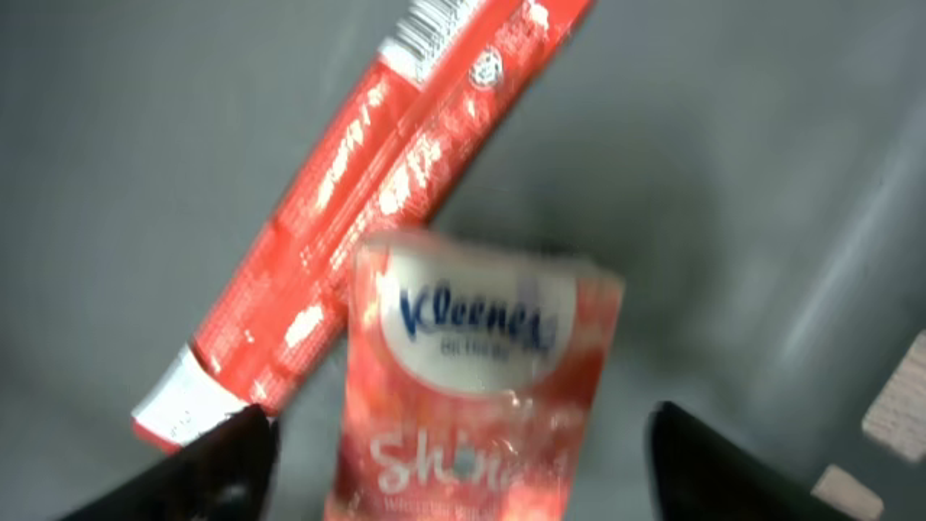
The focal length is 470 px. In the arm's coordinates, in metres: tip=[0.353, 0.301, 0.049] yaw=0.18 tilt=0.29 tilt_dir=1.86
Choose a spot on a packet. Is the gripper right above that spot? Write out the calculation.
Packet: pixel (470, 48)
Spot straight below the gripper: (463, 369)
Error right in the image: about 0.001 m
Error up in the image: about 0.079 m
Image right, in the arm's axes = (cos(yaw), sin(yaw)) = (cos(0.18), sin(0.18)) = (0.984, 0.179)
Image up, in the arm's axes = (-sin(yaw), cos(yaw)) = (-0.179, 0.984)
Move = error right * image right + error up * image up = 0.001 * (0.984, 0.179) + 0.079 * (-0.179, 0.984) = (-0.013, 0.078) m
Target = tip + move = (0.353, 0.301) + (-0.013, 0.078) = (0.340, 0.379) m
Distance to move = sqrt((-0.013)^2 + 0.078^2) = 0.079 m
Lined up (within 0.02 m)? 0.079 >= 0.02, so no
